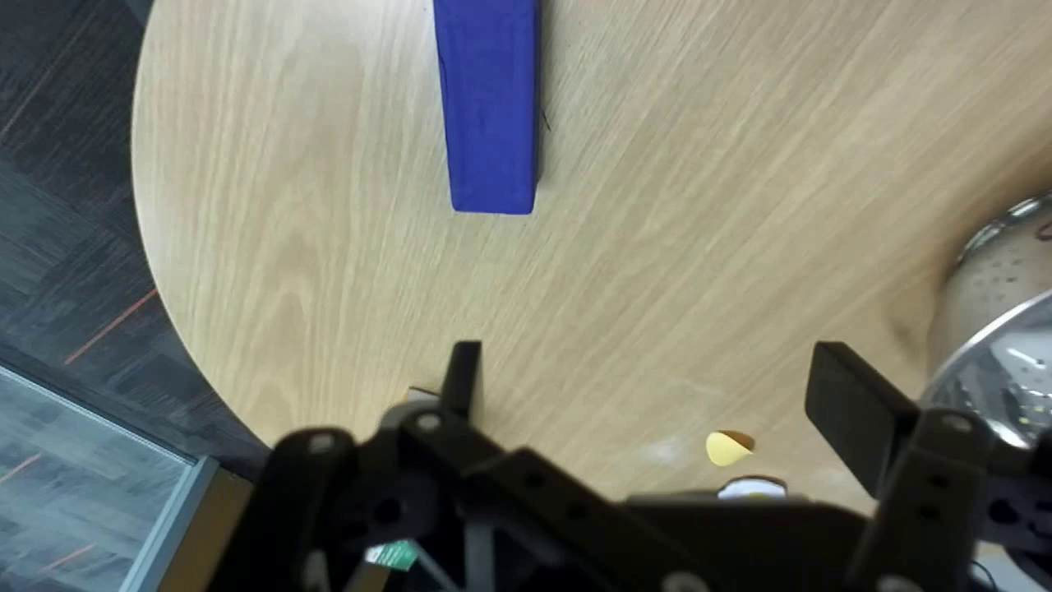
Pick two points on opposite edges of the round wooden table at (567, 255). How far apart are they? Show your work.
Real span ≈ 56.1 cm
Endpoints: (147, 255), (949, 255)
Apparent span = 949 - 147 = 802 px
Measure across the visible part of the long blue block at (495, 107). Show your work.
Real span ≈ 5.3 cm
Endpoints: (442, 107), (539, 107)
Apparent span = 539 - 442 = 97 px
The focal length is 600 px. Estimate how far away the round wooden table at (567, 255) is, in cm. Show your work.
Depth = focal length · real span / apparent span = 600 · 56.1 / 802 = 42.0 cm
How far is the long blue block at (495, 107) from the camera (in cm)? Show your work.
Depth = focal length · real span / apparent span = 600 · 5.3 / 97 = 32.8 cm
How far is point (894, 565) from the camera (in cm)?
7.3
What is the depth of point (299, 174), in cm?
38.6
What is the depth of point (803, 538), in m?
0.09
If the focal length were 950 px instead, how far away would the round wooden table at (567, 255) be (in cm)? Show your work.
Depth = focal length · real span / apparent span = 950 · 56.1 / 802 = 66.5 cm
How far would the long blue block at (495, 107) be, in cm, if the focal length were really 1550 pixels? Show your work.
Depth = focal length · real span / apparent span = 1550 · 5.3 / 97 = 84.7 cm
